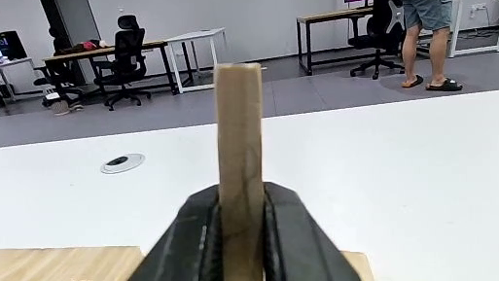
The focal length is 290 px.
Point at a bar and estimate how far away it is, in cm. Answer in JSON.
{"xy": [240, 193], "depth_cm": 7.8}
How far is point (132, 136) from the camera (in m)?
0.471
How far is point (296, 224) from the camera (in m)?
0.072
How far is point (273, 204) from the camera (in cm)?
8.0
